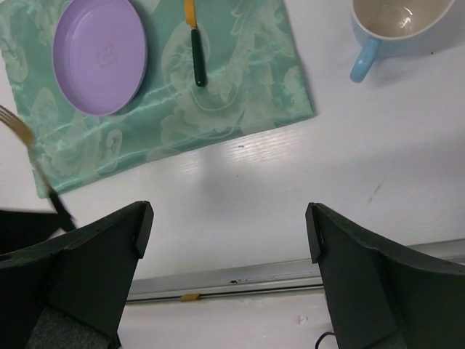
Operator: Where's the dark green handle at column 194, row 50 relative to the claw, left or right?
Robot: left
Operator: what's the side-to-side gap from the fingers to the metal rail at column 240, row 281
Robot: right: 0.3in
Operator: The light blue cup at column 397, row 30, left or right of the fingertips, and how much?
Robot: right: 7.3in
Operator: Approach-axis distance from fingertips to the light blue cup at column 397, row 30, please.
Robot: 10.0in
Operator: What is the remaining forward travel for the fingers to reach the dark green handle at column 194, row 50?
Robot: 12.6in
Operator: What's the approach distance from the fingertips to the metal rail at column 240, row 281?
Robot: 3.0in
